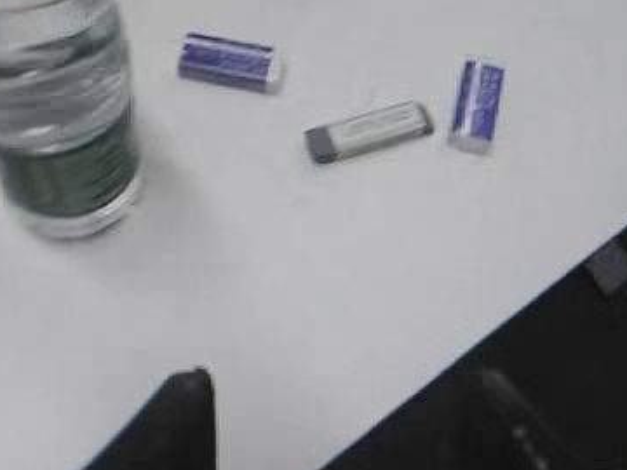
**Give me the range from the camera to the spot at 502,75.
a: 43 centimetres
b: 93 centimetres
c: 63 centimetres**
a

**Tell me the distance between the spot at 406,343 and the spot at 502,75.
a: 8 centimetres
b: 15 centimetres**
b

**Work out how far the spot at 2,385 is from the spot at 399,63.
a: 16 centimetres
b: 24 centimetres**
b

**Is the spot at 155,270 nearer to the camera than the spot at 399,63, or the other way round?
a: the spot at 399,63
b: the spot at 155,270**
b

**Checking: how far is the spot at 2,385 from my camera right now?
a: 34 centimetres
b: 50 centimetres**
a

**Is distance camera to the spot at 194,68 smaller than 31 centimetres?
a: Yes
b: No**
b

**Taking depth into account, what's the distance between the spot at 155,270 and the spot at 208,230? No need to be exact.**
3 centimetres.

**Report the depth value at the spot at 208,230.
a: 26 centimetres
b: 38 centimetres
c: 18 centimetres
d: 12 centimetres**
b

